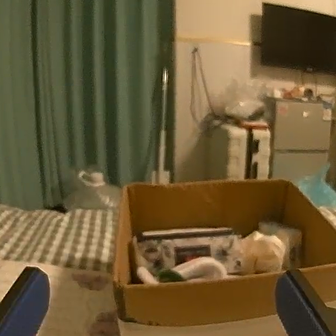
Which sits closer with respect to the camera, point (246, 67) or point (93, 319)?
point (93, 319)

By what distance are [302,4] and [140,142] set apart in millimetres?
1296

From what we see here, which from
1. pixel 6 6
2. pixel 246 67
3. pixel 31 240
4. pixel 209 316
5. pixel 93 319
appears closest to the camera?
pixel 209 316

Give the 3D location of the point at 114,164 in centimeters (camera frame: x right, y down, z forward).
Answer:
(-29.9, -2.4, 191.2)

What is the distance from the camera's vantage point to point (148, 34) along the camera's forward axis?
178.2 centimetres

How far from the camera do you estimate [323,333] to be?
0.244 ft

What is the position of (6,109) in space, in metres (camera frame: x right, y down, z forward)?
(-0.684, -0.256, 1.327)

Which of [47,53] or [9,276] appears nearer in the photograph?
[9,276]

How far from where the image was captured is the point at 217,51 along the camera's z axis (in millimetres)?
1824

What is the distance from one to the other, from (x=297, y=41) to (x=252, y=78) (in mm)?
363

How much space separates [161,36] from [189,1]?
0.856 feet

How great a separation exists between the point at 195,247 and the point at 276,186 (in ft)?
0.440

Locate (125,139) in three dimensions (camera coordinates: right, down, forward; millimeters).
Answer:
(-237, -159, 1896)

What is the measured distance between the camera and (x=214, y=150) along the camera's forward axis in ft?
5.954

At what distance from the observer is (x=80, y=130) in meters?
1.821

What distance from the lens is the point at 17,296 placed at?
0.281 ft

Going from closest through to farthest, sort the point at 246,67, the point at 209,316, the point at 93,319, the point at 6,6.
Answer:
the point at 209,316, the point at 93,319, the point at 6,6, the point at 246,67

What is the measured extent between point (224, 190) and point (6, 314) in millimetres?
309

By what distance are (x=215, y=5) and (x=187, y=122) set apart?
2.289 feet

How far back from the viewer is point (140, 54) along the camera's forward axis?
70.90 inches

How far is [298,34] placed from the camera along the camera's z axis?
5.849 ft

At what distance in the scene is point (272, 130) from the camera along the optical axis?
5.436 feet

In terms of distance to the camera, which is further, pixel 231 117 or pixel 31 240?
pixel 231 117
